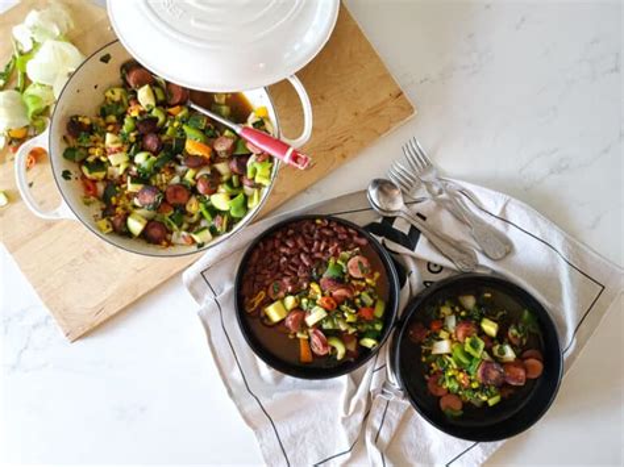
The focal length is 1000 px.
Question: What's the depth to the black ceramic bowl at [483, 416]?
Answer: 1.25 metres.

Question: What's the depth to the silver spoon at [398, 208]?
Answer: 1.26 metres.

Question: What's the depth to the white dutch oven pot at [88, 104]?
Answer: 1.23 metres.

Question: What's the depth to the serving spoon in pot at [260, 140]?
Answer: 1.17 metres.

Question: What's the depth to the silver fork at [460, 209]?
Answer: 1.26 metres.

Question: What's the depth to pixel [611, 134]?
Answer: 1.31 metres.

